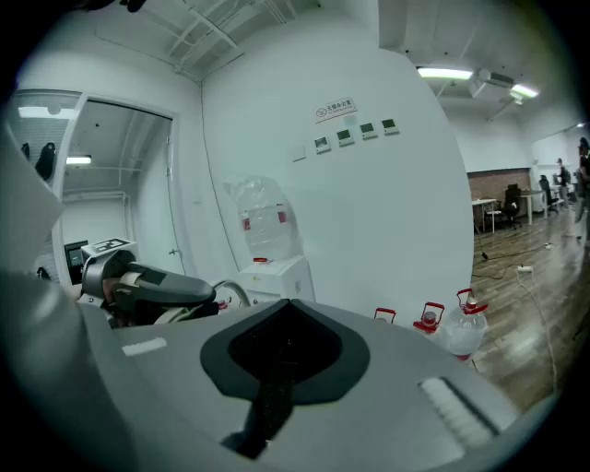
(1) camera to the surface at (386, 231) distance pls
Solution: about 61.8 cm
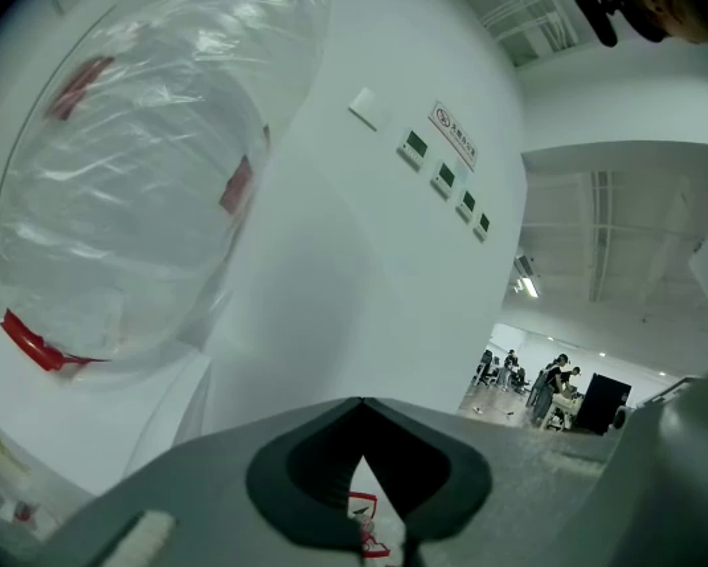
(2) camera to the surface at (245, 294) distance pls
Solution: about 32.4 cm
